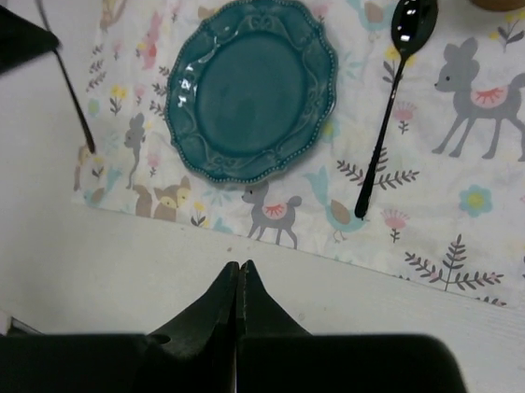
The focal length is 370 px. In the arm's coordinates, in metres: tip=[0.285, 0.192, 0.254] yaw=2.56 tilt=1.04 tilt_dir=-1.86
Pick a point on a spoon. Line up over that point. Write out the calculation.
Spoon: pixel (388, 115)
Spot straight below the gripper: (357, 259)
Error right in the picture: about 0.036 m
Error up in the picture: about 0.133 m
Picture right, in the arm's axes = (cos(yaw), sin(yaw)) = (cos(2.56), sin(2.56)) = (-0.836, 0.549)
Picture up, in the arm's axes = (-sin(yaw), cos(yaw)) = (-0.549, -0.836)
Move = error right * picture right + error up * picture up = 0.036 * (-0.836, 0.549) + 0.133 * (-0.549, -0.836) = (-0.103, -0.091) m
Goal = tip + move = (0.285, 0.192) + (-0.103, -0.091) = (0.182, 0.101) m
Length of the move = sqrt((-0.103)^2 + (-0.091)^2) = 0.137 m
Lined up already (within 0.02 m)? 0.137 >= 0.02, so no
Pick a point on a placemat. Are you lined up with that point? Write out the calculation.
Placemat: pixel (439, 245)
Spot straight below the gripper: (357, 259)
Error right in the picture: about 0.071 m
Error up in the picture: about 0.012 m
Picture right, in the arm's axes = (cos(yaw), sin(yaw)) = (cos(2.56), sin(2.56)) = (-0.836, 0.549)
Picture up, in the arm's axes = (-sin(yaw), cos(yaw)) = (-0.549, -0.836)
Move = error right * picture right + error up * picture up = 0.071 * (-0.836, 0.549) + 0.012 * (-0.549, -0.836) = (-0.066, 0.029) m
Goal = tip + move = (0.285, 0.192) + (-0.066, 0.029) = (0.219, 0.221) m
Length of the move = sqrt((-0.066)^2 + 0.029^2) = 0.072 m
Lined up (within 0.02 m)? 0.072 >= 0.02, so no
